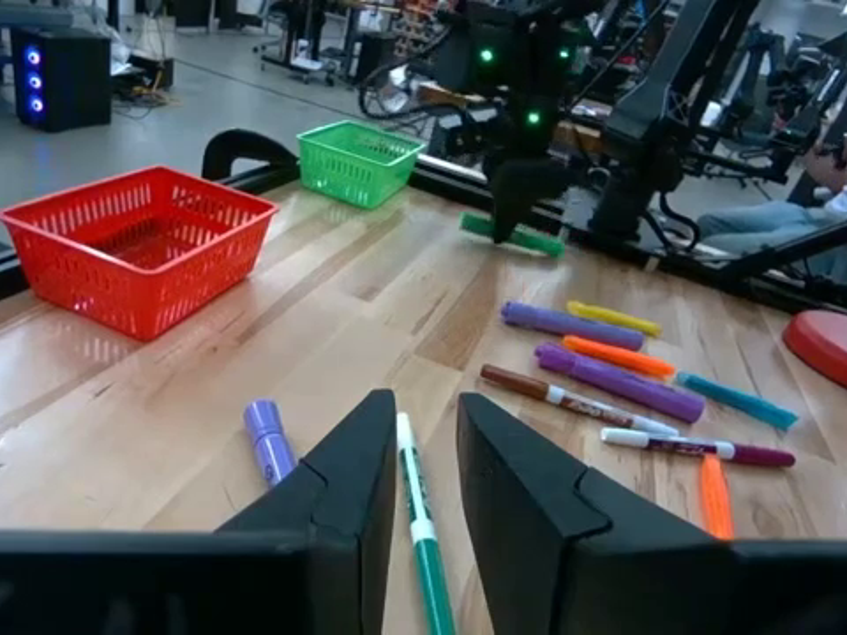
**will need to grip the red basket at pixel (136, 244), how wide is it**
16.1 centimetres

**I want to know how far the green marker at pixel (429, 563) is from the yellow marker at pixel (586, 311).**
34.4 centimetres

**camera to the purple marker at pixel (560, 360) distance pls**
42.2 centimetres

